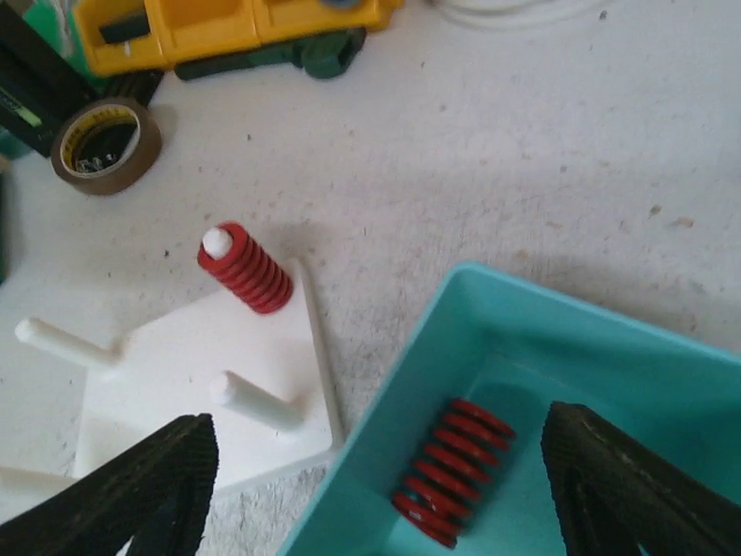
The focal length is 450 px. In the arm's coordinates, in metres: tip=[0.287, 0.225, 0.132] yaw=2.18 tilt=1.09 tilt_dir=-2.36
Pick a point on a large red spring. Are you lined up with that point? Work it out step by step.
Large red spring: pixel (435, 497)
Going straight down, the gripper lands at: (454, 496)
Gap right in the image: about -0.006 m
Gap up in the image: about 0.000 m
Image right, in the arm's axes = (cos(yaw), sin(yaw)) = (cos(2.18), sin(2.18)) = (-0.572, 0.820)
Image up, in the arm's axes = (-sin(yaw), cos(yaw)) = (-0.820, -0.572)
Move = gap right * image right + gap up * image up = -0.006 * (-0.572, 0.820) + 0.000 * (-0.820, -0.572) = (0.003, -0.005) m
New position = tip + move = (0.287, 0.225) + (0.003, -0.005) = (0.290, 0.220) m
Distance to move = sqrt(0.003^2 + (-0.005)^2) = 0.006 m
Lined up (within 0.02 m)? 0.006 < 0.02, so yes
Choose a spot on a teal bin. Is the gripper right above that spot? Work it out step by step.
Teal bin: pixel (503, 342)
Going straight down, the gripper lands at: (454, 496)
Gap right in the image: about 0.027 m
Gap up in the image: about 0.063 m
Image right, in the arm's axes = (cos(yaw), sin(yaw)) = (cos(2.18), sin(2.18)) = (-0.572, 0.820)
Image up, in the arm's axes = (-sin(yaw), cos(yaw)) = (-0.820, -0.572)
Move = gap right * image right + gap up * image up = 0.027 * (-0.572, 0.820) + 0.063 * (-0.820, -0.572) = (-0.067, -0.014) m
New position = tip + move = (0.287, 0.225) + (-0.067, -0.014) = (0.220, 0.211) m
Distance to move = sqrt((-0.067)^2 + (-0.014)^2) = 0.068 m
Lined up (within 0.02 m)? 0.068 >= 0.02, so no
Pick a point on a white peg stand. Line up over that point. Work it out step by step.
White peg stand: pixel (158, 379)
Going straight down, the gripper lands at: (454, 496)
Gap right in the image: about -0.172 m
Gap up in the image: about 0.071 m
Image right, in the arm's axes = (cos(yaw), sin(yaw)) = (cos(2.18), sin(2.18)) = (-0.572, 0.820)
Image up, in the arm's axes = (-sin(yaw), cos(yaw)) = (-0.820, -0.572)
Move = gap right * image right + gap up * image up = -0.172 * (-0.572, 0.820) + 0.071 * (-0.820, -0.572) = (0.040, -0.182) m
New position = tip + move = (0.287, 0.225) + (0.040, -0.182) = (0.327, 0.043) m
Distance to move = sqrt(0.040^2 + (-0.182)^2) = 0.186 m
Already lined up (within 0.02 m)? 0.186 >= 0.02, so no
